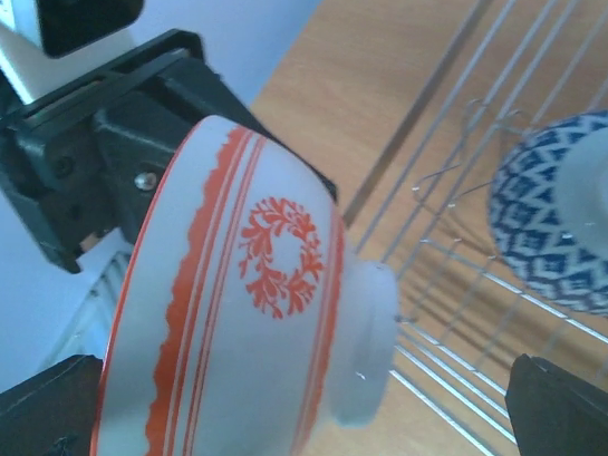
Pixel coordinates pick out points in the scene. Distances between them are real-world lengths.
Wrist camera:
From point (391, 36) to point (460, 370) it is 37 centimetres.
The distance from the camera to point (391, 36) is 50 centimetres.
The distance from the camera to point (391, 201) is 42 centimetres.
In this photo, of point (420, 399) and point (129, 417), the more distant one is point (420, 399).
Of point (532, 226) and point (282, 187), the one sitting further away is point (532, 226).
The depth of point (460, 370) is 33 centimetres.
